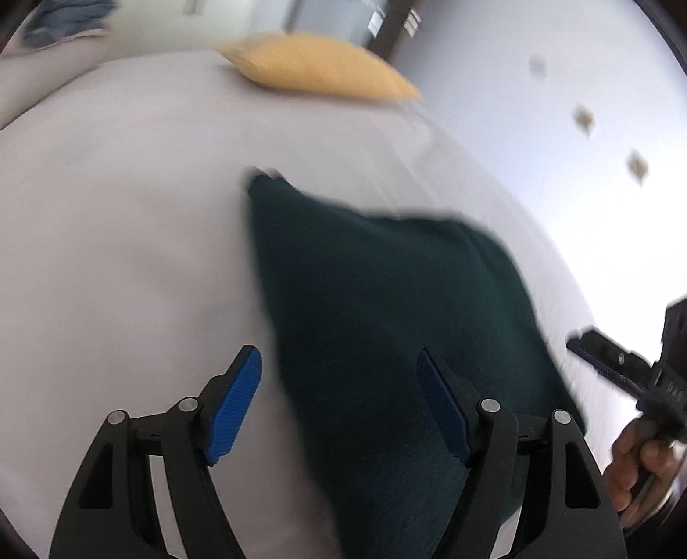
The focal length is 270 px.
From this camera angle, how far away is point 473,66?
4.125ft

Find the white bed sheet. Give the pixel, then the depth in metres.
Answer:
(118, 243), 0.144 metres

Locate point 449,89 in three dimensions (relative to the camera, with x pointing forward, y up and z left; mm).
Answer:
(1501, 1376, -768)

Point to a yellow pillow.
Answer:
(320, 67)

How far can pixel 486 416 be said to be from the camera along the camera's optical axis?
68 millimetres

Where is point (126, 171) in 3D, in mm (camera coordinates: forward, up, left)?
(188, 107, 214)

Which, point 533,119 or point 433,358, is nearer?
point 433,358

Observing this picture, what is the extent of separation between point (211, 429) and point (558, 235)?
4.816 feet

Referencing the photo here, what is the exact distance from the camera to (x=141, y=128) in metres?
0.244

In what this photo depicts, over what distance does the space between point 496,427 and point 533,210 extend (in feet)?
4.861

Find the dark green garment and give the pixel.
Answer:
[381, 313]

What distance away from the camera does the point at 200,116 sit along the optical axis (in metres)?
0.283

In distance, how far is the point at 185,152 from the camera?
0.730 feet

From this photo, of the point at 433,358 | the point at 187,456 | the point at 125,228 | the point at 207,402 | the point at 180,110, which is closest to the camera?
the point at 187,456

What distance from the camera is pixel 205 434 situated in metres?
0.061

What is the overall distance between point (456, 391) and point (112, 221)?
24.6cm

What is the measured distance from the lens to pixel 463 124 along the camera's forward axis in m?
1.483

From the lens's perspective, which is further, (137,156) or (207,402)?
(137,156)

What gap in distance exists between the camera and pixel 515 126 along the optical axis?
113.3cm
